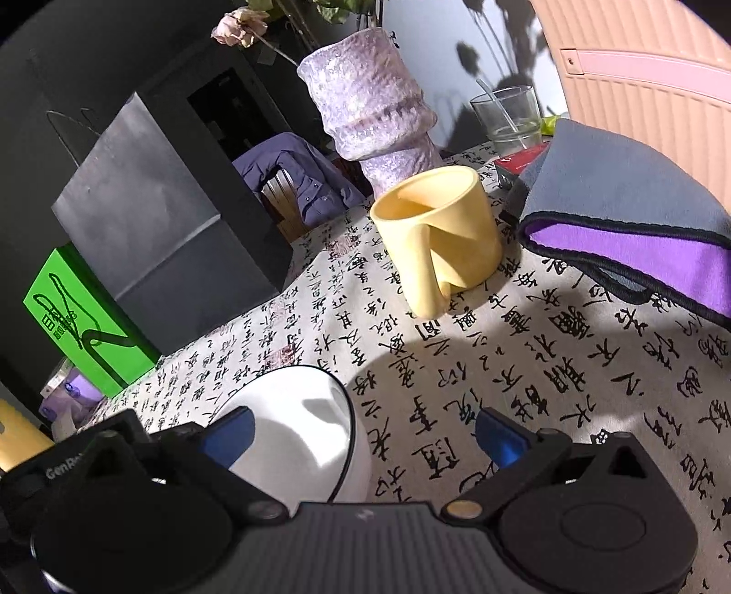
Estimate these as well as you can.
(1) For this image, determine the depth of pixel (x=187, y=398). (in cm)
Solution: roughly 37.1 cm
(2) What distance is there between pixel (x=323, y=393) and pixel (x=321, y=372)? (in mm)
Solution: roughly 13 mm
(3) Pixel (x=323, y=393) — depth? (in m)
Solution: roughly 0.189 m
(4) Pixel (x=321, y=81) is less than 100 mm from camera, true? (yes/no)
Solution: no
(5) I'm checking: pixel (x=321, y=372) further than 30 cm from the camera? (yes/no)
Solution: no
